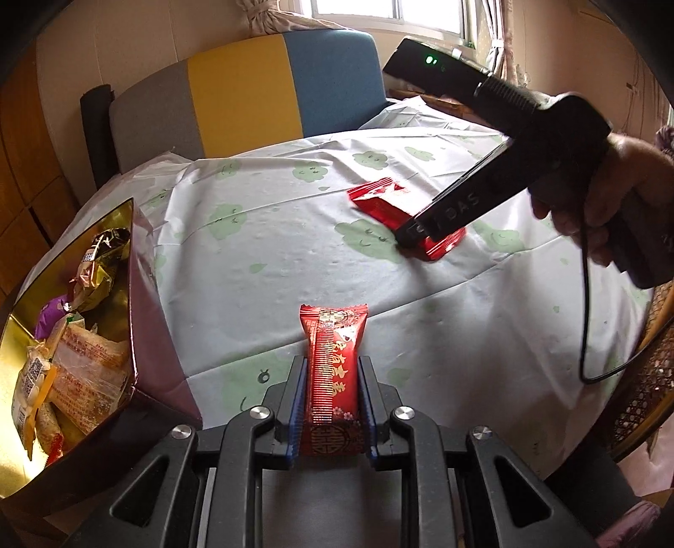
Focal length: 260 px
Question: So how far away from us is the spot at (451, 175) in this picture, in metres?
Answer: 0.296 metres

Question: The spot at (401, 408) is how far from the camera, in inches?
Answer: 2.9 inches

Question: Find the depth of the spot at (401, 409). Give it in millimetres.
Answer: 73 millimetres

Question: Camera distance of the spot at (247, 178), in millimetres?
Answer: 314 millimetres

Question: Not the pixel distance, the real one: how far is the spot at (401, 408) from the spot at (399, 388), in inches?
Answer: 2.1 inches

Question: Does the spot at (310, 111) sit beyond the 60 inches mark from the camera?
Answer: no

